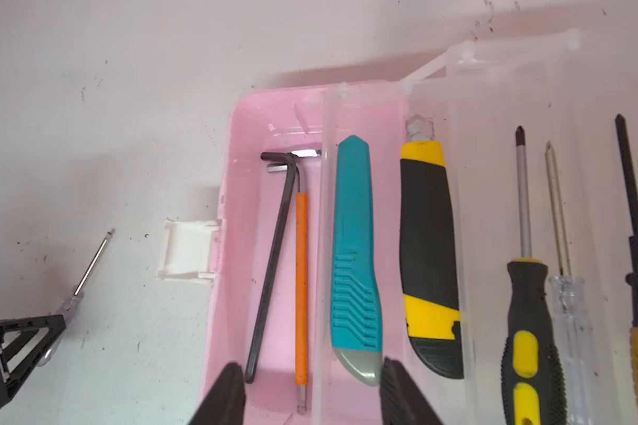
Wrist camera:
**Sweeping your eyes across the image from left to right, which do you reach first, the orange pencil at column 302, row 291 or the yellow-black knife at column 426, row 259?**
The orange pencil

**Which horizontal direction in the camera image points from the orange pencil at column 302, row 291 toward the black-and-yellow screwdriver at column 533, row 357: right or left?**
Right

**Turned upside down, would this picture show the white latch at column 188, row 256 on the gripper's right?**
Yes

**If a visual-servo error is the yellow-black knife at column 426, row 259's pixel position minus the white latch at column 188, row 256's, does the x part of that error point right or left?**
Right

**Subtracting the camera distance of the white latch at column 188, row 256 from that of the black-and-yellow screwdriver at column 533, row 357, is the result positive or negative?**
Negative

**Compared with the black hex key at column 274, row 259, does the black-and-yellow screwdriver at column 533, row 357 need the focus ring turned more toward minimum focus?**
Yes

